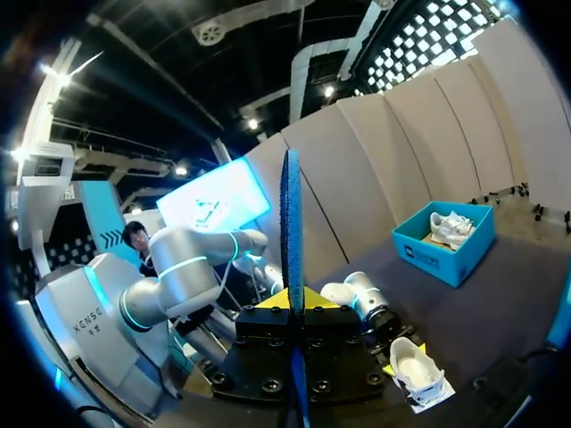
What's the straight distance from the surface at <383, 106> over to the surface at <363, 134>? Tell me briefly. Looks like 2.0 ft.
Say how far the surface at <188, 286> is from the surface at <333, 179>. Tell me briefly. I'd say 5.8 ft.
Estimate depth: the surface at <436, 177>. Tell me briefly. Depth: 6.2 ft.
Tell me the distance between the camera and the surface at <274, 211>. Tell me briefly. Its depth is about 6.7 ft.
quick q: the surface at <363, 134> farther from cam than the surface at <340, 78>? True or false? false
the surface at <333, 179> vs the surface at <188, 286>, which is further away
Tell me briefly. That would be the surface at <333, 179>.
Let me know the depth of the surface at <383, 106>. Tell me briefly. The surface at <383, 106> sits about 5.9 ft away.
